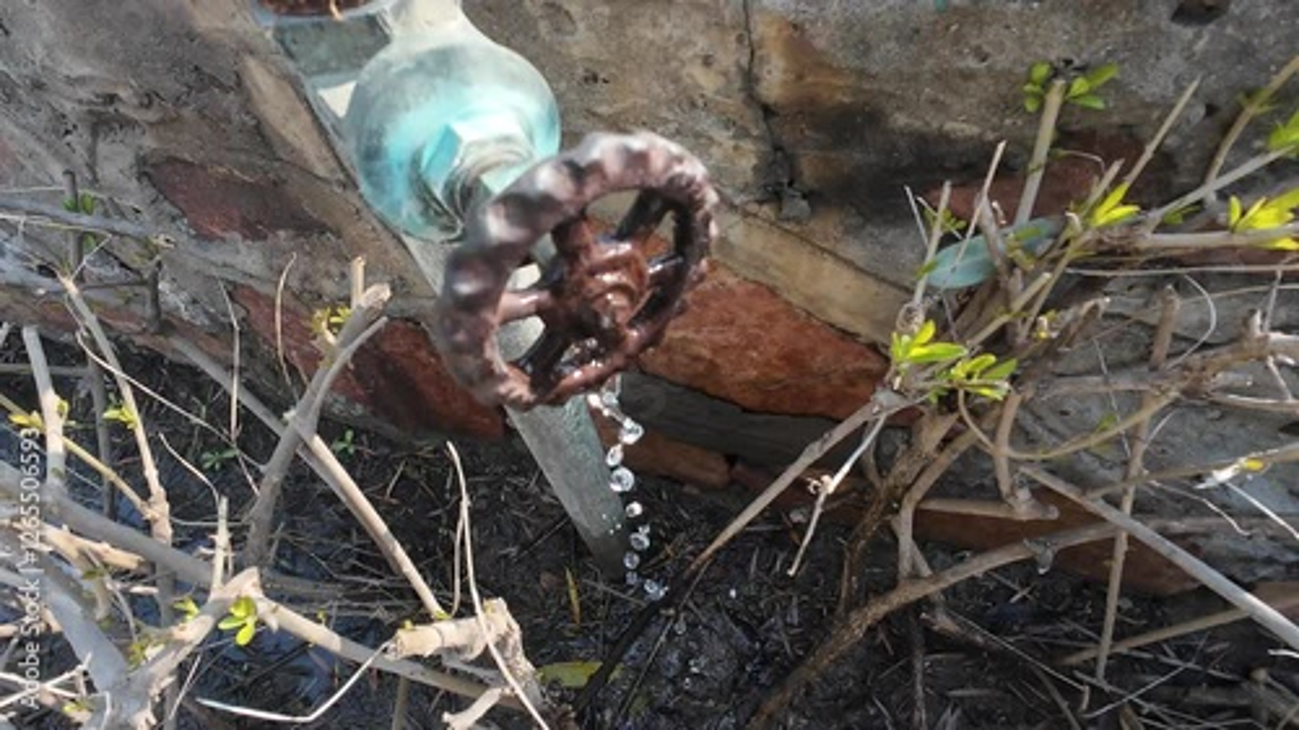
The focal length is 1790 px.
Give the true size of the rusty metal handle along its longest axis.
About 7.0 centimeters
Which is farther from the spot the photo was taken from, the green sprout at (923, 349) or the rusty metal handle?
The green sprout
